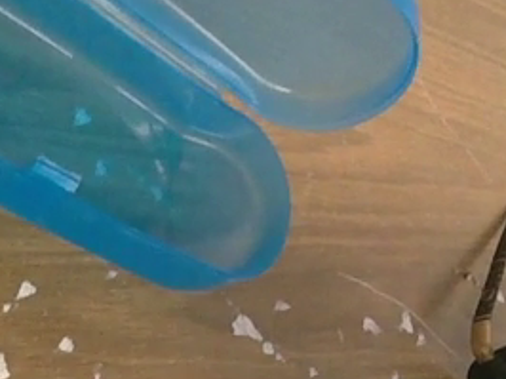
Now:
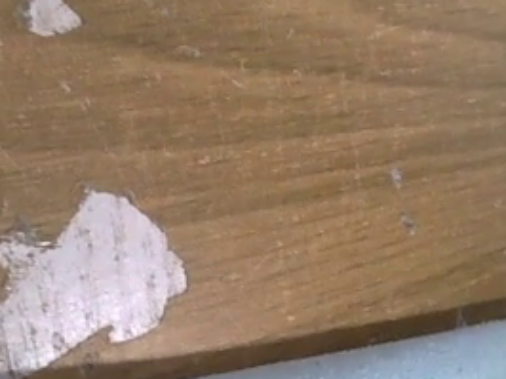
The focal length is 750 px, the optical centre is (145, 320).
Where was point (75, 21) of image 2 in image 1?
out of view
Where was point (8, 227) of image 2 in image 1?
out of view
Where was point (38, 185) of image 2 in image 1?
out of view
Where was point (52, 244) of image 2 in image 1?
out of view
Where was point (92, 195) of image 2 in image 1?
out of view
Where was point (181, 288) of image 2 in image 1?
out of view
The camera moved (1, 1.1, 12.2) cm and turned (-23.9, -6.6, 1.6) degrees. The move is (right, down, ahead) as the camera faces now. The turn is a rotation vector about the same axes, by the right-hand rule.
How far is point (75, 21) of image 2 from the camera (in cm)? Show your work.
Same point in image 1: out of view, so can't triangulate
Depth ≈ 7.8 cm
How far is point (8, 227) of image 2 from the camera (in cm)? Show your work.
Same point in image 1: out of view, so can't triangulate
Depth ≈ 8.0 cm
